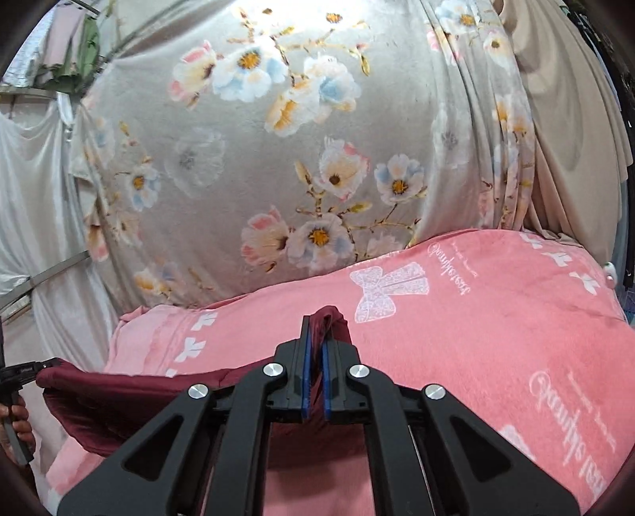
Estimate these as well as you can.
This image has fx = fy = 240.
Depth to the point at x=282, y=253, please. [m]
I'd estimate 0.791 m.
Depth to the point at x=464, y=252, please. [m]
I'd estimate 0.670 m.
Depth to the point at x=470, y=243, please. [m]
I'd estimate 0.684 m.
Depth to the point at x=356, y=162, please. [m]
I'd estimate 0.672 m.
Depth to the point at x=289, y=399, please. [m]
I'd estimate 0.071 m.
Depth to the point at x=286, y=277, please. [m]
I'd estimate 0.850 m.
